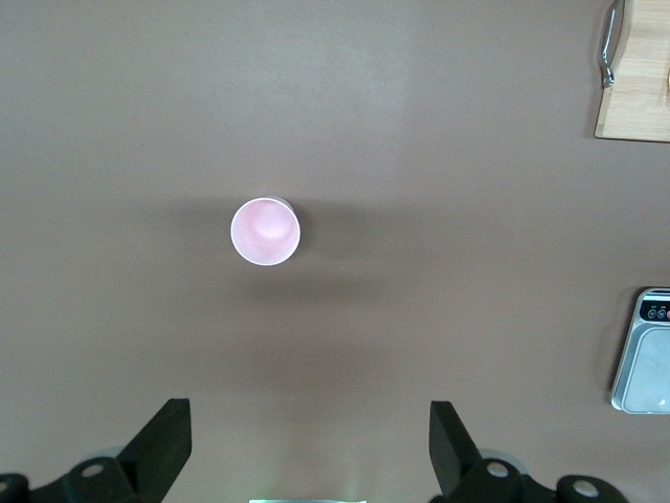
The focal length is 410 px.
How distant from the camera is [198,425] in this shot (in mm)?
611

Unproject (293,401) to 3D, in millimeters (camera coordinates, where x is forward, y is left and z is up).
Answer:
(608, 67, -219)

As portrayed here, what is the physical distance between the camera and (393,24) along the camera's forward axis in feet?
1.523

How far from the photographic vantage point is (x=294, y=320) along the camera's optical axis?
22.39 inches

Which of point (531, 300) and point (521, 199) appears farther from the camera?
point (531, 300)

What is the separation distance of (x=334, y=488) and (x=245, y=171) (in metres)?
0.525

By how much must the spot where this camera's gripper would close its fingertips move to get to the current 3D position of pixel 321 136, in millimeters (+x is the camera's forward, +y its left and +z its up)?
(334, 10, 209)

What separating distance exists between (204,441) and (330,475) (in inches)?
8.18

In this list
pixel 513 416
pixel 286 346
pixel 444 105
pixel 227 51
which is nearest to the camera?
pixel 227 51

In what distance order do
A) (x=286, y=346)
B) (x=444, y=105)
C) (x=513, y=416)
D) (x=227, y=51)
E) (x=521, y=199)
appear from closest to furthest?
1. (x=227, y=51)
2. (x=444, y=105)
3. (x=521, y=199)
4. (x=286, y=346)
5. (x=513, y=416)

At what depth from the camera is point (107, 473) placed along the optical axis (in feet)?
0.337

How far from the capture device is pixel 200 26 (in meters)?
0.454

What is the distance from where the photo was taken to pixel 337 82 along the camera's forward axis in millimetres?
480

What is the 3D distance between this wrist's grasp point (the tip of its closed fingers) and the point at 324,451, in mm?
535

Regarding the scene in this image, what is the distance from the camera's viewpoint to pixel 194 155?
0.496 metres

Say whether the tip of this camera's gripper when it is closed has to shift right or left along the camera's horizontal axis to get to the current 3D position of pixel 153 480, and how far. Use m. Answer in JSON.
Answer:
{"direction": "left", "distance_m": 0.045}

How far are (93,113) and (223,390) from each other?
40.3 centimetres

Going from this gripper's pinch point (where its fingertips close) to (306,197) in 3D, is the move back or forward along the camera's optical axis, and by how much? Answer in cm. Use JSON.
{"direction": "forward", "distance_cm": 35.6}

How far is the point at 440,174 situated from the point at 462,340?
24.4cm

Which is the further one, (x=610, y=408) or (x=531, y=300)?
(x=610, y=408)

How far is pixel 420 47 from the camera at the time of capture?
18.63 inches

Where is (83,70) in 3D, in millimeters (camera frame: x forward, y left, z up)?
(460, 292, 212)

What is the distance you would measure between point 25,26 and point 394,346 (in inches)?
23.23

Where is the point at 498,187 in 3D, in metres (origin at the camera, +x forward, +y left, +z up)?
(0.529, -0.210, 0.090)

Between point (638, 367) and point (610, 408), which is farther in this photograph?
point (610, 408)

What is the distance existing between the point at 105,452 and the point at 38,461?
100 mm

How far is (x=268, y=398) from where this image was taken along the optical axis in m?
0.604
